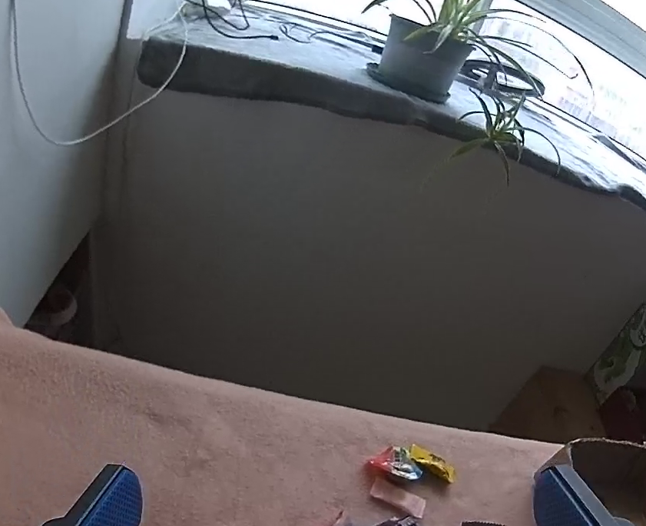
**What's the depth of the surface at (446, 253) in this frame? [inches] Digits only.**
33.0

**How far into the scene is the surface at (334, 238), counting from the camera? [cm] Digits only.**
82.3

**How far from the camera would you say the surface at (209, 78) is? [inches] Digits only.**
26.1

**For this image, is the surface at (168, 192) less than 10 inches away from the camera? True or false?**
false

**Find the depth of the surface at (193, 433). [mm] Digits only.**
358

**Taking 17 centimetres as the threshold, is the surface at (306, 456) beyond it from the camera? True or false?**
true

